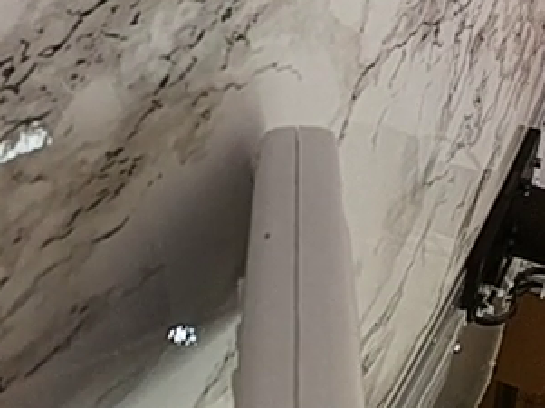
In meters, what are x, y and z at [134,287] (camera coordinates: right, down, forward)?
(-0.025, 0.015, 0.109)

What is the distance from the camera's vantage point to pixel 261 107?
12.8 centimetres

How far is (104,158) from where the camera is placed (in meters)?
0.094

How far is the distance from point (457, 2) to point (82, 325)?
0.199 m

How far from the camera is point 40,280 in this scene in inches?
3.48

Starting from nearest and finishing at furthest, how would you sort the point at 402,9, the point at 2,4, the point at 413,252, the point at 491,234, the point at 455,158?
the point at 2,4, the point at 402,9, the point at 413,252, the point at 455,158, the point at 491,234

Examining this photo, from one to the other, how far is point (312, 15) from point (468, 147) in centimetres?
19.9

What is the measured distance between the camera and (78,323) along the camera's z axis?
9.8 cm

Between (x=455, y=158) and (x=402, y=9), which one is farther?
(x=455, y=158)

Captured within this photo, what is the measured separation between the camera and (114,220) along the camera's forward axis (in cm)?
9.9

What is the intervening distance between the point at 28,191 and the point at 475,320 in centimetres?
42.2

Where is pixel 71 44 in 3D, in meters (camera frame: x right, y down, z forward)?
(-0.028, -0.022, 0.081)

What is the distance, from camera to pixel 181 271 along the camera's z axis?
12.0 centimetres

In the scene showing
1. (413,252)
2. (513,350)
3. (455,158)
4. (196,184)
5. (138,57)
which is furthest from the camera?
(513,350)

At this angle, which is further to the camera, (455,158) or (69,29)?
(455,158)

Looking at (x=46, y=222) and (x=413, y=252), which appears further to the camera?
(x=413, y=252)

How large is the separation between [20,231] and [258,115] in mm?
61

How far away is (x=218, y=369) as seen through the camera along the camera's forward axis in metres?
0.144

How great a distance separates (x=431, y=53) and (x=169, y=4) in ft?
0.478

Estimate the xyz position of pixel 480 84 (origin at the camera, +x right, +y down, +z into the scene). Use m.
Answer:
(0.108, -0.062, 0.302)

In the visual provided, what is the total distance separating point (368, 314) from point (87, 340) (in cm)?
15.3

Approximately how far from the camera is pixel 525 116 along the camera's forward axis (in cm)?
49.4

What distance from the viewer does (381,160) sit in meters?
0.201
